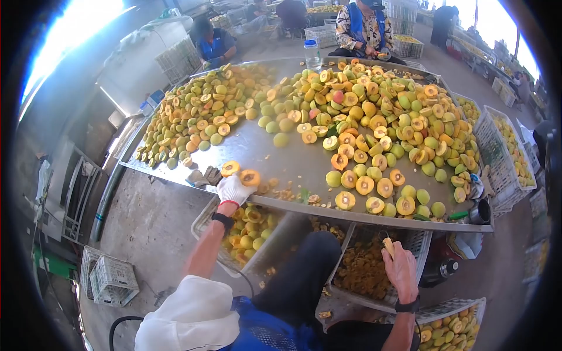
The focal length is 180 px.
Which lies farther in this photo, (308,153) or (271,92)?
(271,92)

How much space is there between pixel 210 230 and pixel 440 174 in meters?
0.829

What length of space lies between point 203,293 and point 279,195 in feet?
1.360

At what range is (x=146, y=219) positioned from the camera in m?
1.181

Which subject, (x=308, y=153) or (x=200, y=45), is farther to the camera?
(x=200, y=45)

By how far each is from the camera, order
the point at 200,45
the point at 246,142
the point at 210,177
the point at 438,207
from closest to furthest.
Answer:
the point at 438,207 < the point at 210,177 < the point at 246,142 < the point at 200,45

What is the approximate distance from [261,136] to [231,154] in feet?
0.514

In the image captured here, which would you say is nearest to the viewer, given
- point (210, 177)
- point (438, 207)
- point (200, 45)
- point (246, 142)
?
point (438, 207)

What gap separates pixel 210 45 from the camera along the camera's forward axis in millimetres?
1380

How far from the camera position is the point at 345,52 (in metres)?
1.143

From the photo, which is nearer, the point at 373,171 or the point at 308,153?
the point at 373,171

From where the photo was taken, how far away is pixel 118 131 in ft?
8.236

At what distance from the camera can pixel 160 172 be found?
32.41 inches

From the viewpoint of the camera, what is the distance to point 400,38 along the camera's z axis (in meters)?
1.991

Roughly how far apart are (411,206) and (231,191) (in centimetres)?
57.4

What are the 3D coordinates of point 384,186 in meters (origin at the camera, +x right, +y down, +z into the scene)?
(0.331, 0.033, 0.539)

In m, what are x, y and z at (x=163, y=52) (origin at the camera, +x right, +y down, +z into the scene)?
(-1.535, -1.554, 1.427)

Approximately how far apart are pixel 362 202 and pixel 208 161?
682 mm

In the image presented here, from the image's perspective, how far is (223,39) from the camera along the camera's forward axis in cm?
130.2

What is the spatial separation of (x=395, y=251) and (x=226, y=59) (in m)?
1.924

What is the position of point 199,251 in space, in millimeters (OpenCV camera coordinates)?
(-219, 191, 389)

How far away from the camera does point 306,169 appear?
0.664m

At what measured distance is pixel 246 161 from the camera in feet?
2.433
